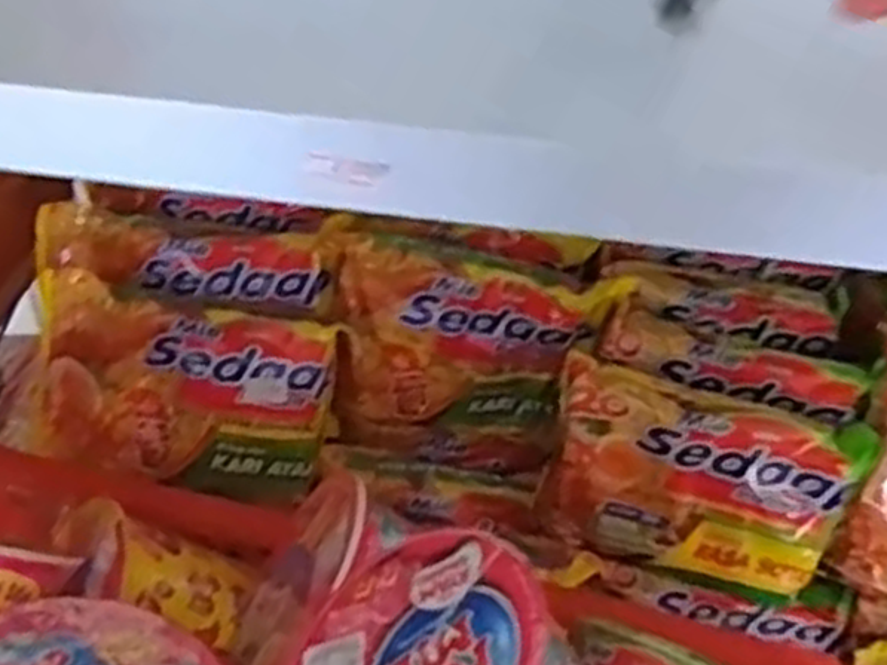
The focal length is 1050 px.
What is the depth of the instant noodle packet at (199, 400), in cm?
52.7
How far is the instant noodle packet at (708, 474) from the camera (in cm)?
49.4
